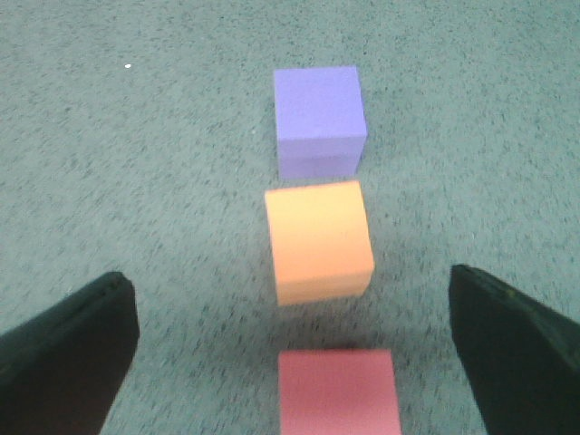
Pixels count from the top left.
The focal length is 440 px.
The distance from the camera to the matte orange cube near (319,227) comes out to 10 inches.
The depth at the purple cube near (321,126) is 12 inches.
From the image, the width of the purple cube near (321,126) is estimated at 2 inches.
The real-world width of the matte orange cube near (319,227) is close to 2 inches.
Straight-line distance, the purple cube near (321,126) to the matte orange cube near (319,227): 3 inches.
